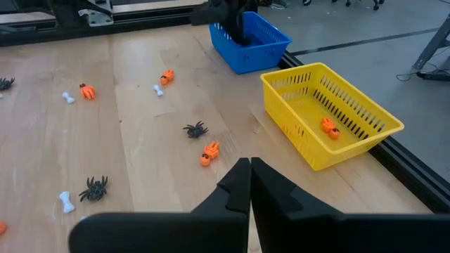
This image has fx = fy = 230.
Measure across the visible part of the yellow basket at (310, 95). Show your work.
Actual size: about 11.5 cm
Edges: (287, 137), (352, 85)
Size in the image = sqrt((352 - 287)^2 + (137 - 85)^2) = 83 px
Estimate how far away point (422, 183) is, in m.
0.258
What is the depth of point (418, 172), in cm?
26.9
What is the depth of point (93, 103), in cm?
35.2
